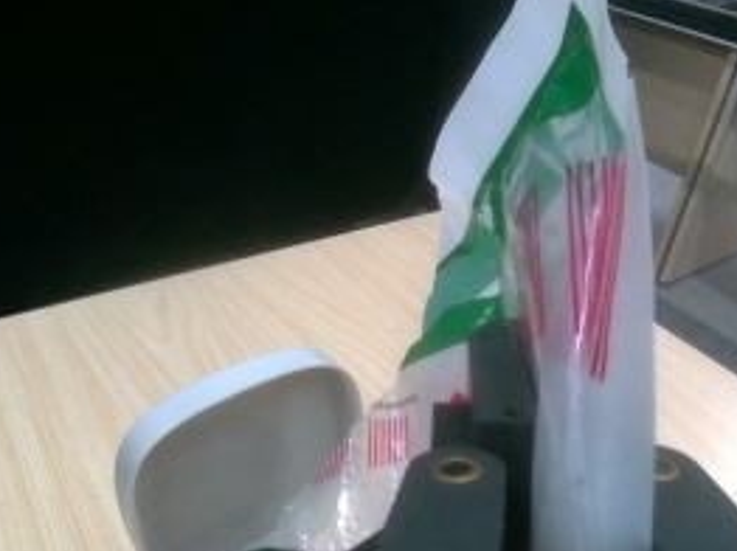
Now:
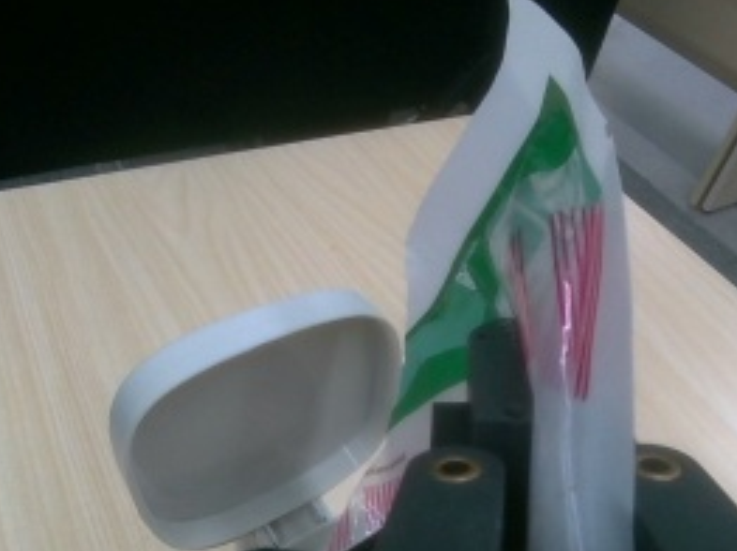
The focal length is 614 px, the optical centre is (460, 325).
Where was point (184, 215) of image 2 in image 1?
[164, 326]
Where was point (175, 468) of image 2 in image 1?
[173, 516]
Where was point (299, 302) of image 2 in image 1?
[271, 362]
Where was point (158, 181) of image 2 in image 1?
[139, 298]
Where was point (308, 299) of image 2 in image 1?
[278, 359]
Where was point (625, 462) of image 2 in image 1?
moved
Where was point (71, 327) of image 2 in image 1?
[62, 437]
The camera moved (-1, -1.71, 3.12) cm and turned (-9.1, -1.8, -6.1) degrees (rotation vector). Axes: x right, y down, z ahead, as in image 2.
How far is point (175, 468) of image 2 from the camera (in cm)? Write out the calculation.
In image 1: (173, 516)
Lens distortion: small
Without the rotation = (173, 516) rotated by (9.1, 1.8, 6.1) degrees = (192, 383)
Disparity in y = 383 - 468 = -85 px
Pixels from centre = 383 - 325 = 58 px
Depth = (focal length * move down - pixels from centre * move ahead) / disparity = (614 * (-1.71) - 58 * 3.12) / (-85) = (-1049.94 - 180.96) / (-85) = -1230.9 / (-85) = 14.5 cm
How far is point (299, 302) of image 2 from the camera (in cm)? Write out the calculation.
In image 1: (271, 362)
Lens distortion: small
Without the rotation = (271, 362) rotated by (9.1, 1.8, 6.1) degrees = (293, 245)
Disparity in y = 245 - 302 = -57 px
Pixels from centre = 245 - 325 = -80 px
Depth = (focal length * move down - pixels from centre * move ahead) / disparity = (614 * (-1.71) - (-80) * 3.12) / (-57) = (-1049.94 - (-249.6)) / (-57) = -800.34 / (-57) = 14.0 cm
